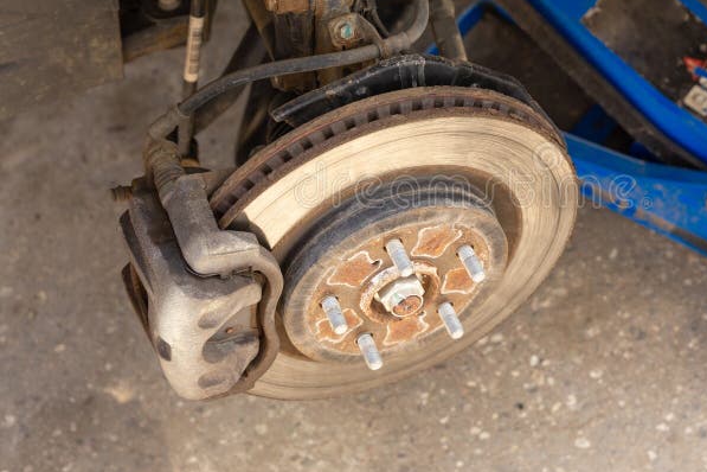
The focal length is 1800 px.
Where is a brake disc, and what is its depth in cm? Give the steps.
Pixel: (399, 229)
Edges: (254, 386), (556, 129)
Size in pixels = √((556 - 254)² + (386 - 129)²) = 397 px
Physical size ≈ 29.4 cm
Distance from the camera = focal length × physical size / size in pixels = 1800 × 29.4 / 397 = 133.3 cm
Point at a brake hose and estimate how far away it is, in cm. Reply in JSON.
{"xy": [319, 58], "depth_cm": 128.7}
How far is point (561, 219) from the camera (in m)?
1.423
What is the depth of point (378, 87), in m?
1.276
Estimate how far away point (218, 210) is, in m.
1.258
